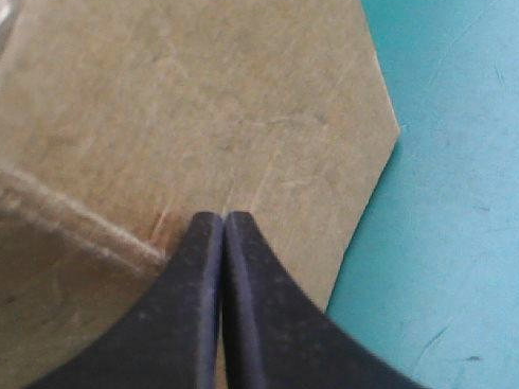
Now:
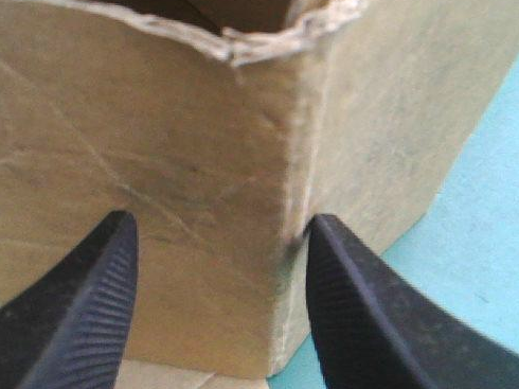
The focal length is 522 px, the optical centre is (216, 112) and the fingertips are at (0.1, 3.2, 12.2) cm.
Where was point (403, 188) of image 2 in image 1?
[325, 138]
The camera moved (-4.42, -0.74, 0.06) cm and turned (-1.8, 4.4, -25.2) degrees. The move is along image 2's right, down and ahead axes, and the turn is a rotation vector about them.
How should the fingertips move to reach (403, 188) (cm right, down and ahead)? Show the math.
Same point in image 1: (325, 138)
Lens distortion: small
With the camera's turn undone = (325, 138) rotated by (1.8, -4.4, 25.2) degrees = (267, 157)
Parallax in x = 267 − 403 = -136 px
Pixels from centre = 267 − 216 = 51 px
Depth = (focal length × move right − pixels from centre × move ahead) / parallax = (522 × (-4.42) − 51 × 0.06) / (-136) = (-2307.24 − 3.06) / (-136) = -2310.3 / (-136) = 17.0 cm
Right of the camera = (x − centre x) × depth / focal length = (403 − 216) × 17.0 / 522 = 6.1 cm
Down from the camera = (y − centre y) × depth / focal length = (188 − 112) × 17.0 / 522 = 2.5 cm
From the fingertips = (right, down, depth) − fingertips = (6.1, 2.5, 17.0) − (0.1, 3.2, 12.2) = (6.0, -0.7, 4.8) cm
Is that point where the fingertips would close? no
